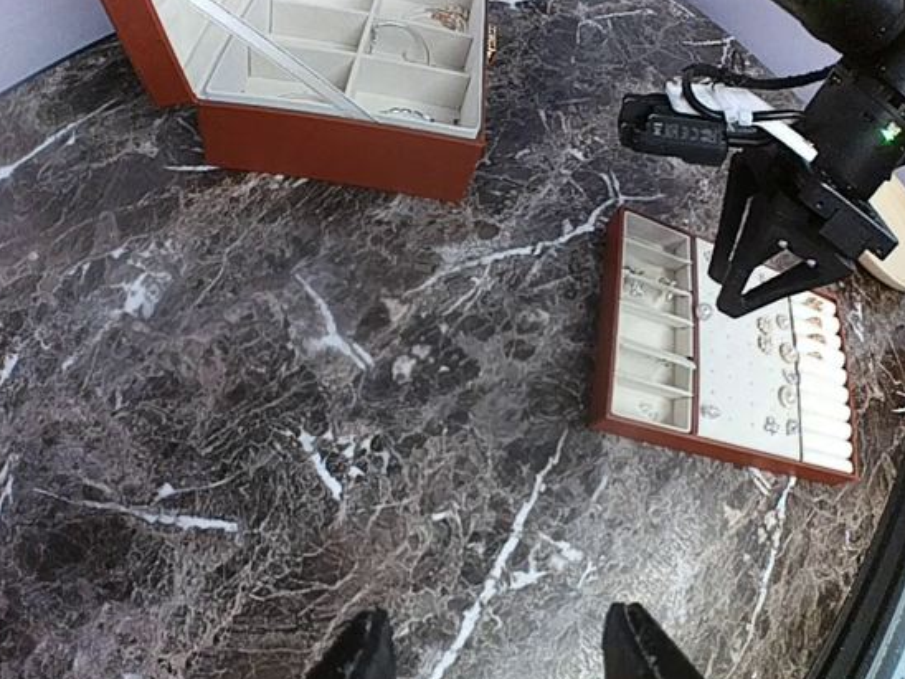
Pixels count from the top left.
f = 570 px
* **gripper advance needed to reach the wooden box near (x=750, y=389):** 23.6 centimeters
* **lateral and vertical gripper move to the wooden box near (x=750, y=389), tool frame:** 16.7 centimeters to the right / 8.5 centimeters down
